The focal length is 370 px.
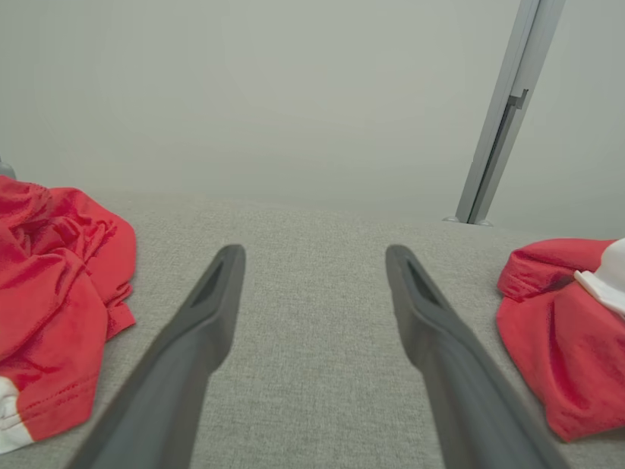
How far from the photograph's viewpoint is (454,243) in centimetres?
40.1

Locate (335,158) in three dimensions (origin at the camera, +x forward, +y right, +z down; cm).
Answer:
(72.6, 4.6, -14.9)

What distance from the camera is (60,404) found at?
0.628 ft

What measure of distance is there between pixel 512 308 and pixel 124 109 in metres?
0.731

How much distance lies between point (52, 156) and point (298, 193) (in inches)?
20.22

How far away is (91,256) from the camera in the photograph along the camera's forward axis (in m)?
0.317

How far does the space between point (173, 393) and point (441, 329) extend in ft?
0.170

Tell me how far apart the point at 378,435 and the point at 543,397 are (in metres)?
0.102

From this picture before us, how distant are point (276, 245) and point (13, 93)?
704 millimetres

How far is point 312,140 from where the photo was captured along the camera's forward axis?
71.2cm

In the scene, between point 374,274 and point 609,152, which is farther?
point 609,152

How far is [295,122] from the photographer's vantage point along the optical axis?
0.699 m

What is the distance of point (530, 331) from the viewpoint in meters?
0.250

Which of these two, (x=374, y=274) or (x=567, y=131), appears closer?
(x=374, y=274)

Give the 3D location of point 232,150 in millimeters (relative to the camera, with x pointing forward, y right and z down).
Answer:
(737, -155, -165)

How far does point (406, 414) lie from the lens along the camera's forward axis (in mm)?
213

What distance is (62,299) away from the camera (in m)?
0.240

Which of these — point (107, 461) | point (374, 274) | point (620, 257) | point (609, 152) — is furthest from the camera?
point (609, 152)

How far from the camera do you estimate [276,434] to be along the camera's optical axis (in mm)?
200

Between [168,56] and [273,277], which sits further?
[168,56]

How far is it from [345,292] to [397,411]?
0.353 ft

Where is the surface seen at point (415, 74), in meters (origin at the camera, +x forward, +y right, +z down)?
(0.639, 0.180, -0.279)

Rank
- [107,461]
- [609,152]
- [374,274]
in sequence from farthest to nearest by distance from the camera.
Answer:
[609,152] > [374,274] > [107,461]
